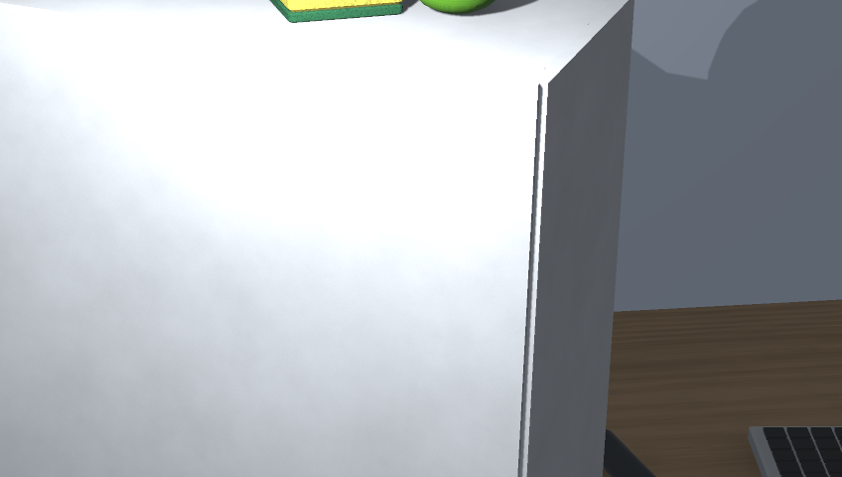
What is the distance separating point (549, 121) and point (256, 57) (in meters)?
0.170

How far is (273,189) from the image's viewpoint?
4.857 feet

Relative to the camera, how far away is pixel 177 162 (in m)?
1.496

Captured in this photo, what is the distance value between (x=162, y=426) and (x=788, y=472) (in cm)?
60.6

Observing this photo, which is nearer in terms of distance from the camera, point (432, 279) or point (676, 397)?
point (432, 279)

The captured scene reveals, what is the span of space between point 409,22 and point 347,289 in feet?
0.516

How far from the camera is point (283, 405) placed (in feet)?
5.027

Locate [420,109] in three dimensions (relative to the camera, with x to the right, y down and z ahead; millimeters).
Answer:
(0, -71, 1429)

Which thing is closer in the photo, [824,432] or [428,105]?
[428,105]

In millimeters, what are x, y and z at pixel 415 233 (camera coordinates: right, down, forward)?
(-3, -3, 1459)

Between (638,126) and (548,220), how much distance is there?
0.995m

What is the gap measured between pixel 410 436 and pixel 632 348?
28.68 inches

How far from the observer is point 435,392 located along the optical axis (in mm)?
1492

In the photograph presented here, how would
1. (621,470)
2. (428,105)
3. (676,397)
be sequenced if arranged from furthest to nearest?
(676,397), (621,470), (428,105)

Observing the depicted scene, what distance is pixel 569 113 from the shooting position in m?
1.453

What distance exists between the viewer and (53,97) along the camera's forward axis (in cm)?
150.9

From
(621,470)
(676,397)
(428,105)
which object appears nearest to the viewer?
(428,105)

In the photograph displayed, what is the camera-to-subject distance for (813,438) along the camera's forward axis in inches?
80.34

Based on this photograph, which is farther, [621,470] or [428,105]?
[621,470]

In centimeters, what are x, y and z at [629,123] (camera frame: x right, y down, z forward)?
(19.4, -10.7, 242.6)

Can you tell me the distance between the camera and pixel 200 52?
1.464 metres

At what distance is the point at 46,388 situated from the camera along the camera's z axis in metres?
1.588

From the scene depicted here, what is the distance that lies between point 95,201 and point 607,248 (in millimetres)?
313
